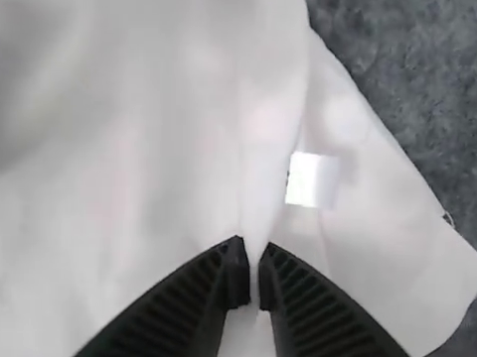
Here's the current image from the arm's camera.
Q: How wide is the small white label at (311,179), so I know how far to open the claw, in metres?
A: 0.016 metres
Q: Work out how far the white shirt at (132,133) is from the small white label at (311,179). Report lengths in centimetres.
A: 5.7 centimetres
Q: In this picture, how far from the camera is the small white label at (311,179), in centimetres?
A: 14.2 centimetres
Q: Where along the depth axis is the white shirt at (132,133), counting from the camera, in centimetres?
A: 13.6 centimetres
